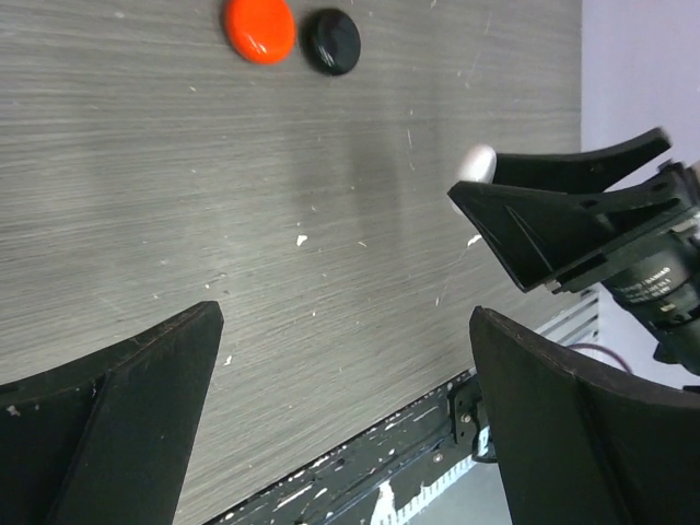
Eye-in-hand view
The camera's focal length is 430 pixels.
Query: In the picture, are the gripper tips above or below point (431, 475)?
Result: Above.
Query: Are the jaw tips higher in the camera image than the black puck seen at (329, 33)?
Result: No.
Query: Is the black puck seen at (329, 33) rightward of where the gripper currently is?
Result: No.
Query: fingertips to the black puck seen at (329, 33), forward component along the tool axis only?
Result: 25.2cm.
